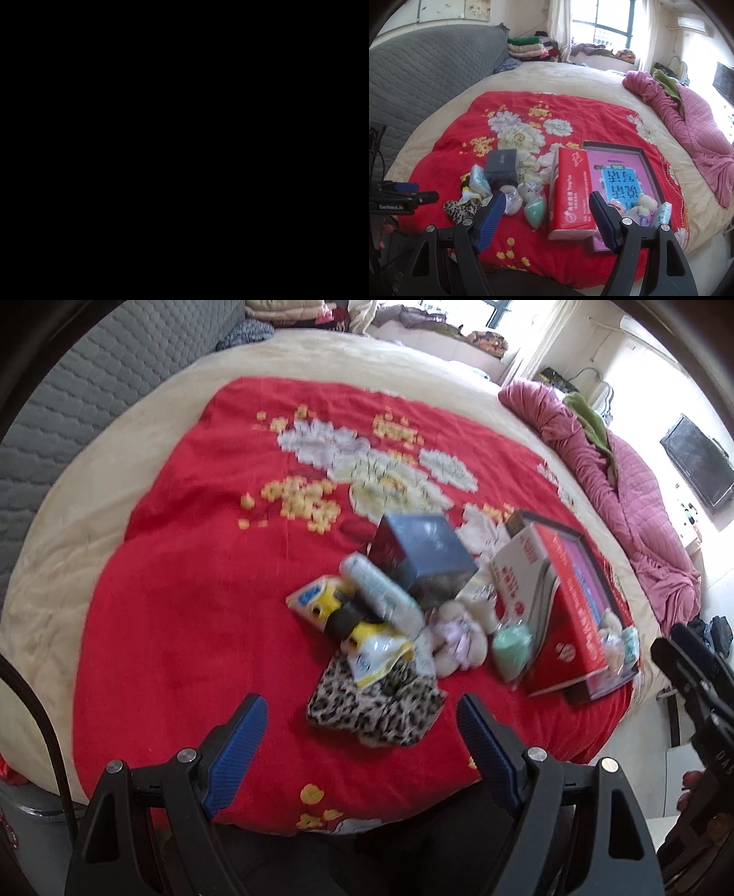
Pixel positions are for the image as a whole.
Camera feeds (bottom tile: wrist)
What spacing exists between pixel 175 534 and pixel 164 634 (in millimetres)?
113

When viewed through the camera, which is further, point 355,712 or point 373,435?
point 373,435

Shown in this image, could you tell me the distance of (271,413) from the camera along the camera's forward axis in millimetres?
363

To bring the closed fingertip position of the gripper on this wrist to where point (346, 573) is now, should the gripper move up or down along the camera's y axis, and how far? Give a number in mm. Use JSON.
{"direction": "up", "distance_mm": 74}

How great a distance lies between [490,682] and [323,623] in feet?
0.57

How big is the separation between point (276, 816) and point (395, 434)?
56.1 centimetres

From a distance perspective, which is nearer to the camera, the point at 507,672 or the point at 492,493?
the point at 507,672

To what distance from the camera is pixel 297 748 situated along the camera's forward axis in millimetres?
191

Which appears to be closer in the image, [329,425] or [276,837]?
[276,837]

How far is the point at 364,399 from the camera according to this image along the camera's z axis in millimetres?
440

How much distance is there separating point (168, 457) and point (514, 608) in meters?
0.46

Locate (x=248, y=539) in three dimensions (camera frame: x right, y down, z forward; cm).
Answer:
(-11.4, -8.0, 25.1)

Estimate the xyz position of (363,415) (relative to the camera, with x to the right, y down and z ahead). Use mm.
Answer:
(-3, -382, 425)

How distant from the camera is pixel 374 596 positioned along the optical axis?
0.21 meters

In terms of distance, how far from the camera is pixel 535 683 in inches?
10.13

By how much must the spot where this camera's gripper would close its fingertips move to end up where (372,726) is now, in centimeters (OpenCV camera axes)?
(0.6, 3.5, 4.8)

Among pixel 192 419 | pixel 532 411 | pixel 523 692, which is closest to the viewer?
pixel 523 692

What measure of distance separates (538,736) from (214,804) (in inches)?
12.41

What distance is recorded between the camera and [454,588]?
0.26 meters

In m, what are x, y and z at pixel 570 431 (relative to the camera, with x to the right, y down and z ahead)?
(0.786, -0.720, 0.671)

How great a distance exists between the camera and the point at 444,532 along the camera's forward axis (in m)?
0.25

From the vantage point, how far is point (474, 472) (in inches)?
17.27

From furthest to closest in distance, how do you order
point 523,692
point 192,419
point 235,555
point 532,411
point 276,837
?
point 532,411
point 192,419
point 523,692
point 235,555
point 276,837

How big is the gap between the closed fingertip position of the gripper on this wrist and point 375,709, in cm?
5.4

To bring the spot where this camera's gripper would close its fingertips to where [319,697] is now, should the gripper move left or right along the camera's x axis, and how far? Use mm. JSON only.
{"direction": "left", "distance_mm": 30}

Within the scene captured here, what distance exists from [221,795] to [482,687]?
0.811ft

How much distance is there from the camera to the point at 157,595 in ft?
0.65
